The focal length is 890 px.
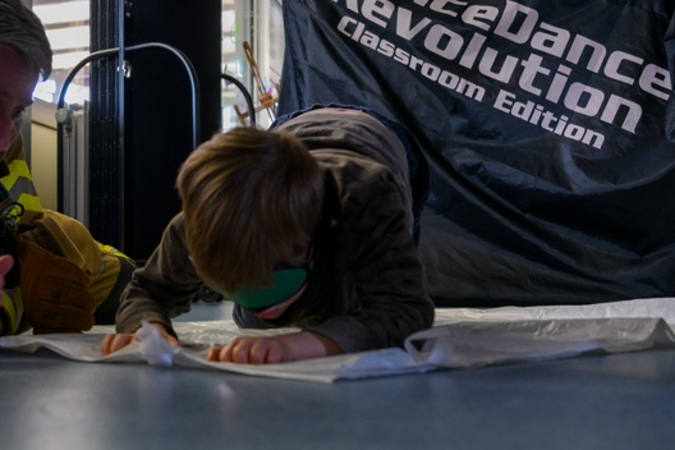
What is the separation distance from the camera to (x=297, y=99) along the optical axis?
3586 mm

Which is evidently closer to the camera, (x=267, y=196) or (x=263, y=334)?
(x=267, y=196)

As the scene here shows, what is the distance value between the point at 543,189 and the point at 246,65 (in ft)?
15.2

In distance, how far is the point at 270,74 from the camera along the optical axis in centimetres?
818

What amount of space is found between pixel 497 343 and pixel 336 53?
242 centimetres

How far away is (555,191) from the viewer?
3299 millimetres

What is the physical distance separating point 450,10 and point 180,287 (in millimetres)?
2260

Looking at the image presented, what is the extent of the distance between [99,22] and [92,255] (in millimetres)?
1496

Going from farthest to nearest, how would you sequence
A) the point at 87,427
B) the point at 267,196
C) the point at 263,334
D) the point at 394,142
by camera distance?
the point at 394,142
the point at 263,334
the point at 267,196
the point at 87,427

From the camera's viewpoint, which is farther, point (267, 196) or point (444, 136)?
point (444, 136)

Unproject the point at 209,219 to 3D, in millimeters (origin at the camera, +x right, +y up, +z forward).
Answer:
(-171, 8, 1172)

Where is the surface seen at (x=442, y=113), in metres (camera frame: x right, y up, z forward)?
(0.39, 0.42, 3.42)

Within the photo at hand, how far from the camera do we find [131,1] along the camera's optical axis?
308 centimetres

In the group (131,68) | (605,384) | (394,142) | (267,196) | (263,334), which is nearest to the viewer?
(605,384)

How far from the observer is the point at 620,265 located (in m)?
3.28

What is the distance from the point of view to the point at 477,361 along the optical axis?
1099 millimetres

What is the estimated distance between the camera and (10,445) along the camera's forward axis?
1.86 feet

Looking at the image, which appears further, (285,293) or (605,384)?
(285,293)

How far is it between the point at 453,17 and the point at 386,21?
245mm

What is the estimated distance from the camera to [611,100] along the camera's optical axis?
331 centimetres

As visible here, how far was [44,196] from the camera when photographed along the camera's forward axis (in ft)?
12.8

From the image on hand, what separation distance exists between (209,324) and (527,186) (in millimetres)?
1711

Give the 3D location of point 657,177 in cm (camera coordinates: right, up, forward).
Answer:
(110, 16, 326)
